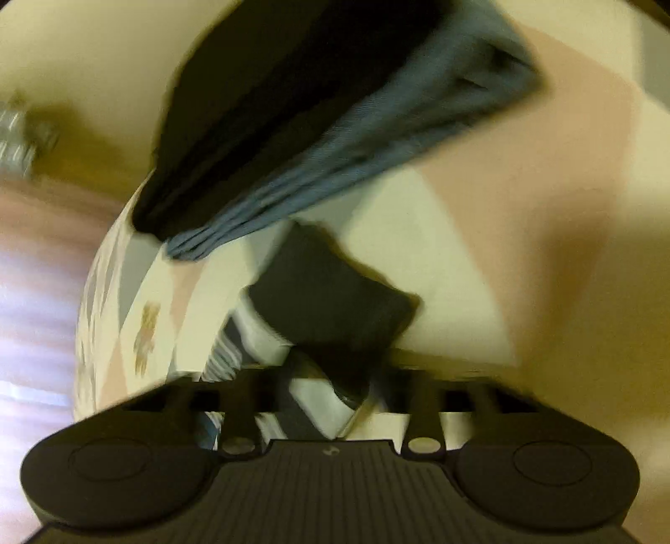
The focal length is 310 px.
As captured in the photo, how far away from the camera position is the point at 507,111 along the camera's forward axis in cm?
10.8

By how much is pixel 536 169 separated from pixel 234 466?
0.445 feet

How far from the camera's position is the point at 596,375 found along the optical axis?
72 millimetres

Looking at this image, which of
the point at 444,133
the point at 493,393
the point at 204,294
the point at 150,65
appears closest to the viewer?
the point at 493,393

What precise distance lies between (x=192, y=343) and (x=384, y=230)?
0.178 metres

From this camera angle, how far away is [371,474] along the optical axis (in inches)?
1.94

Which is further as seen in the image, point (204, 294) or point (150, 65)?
point (150, 65)

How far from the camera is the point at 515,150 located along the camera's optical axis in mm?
105

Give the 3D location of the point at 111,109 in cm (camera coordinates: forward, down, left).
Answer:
(101.9, -83.8, 105.5)

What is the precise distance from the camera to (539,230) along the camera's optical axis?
0.095 metres

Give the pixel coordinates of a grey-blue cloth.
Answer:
(335, 176)

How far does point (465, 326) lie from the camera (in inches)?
4.19

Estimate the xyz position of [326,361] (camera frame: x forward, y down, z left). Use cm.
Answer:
(13.0, 3.2, 0.3)

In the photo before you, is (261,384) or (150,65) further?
(150,65)

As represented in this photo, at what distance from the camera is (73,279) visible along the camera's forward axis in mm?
1226

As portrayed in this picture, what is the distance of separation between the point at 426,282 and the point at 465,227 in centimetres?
2.7

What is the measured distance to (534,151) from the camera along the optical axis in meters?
0.099

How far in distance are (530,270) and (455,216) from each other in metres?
0.038
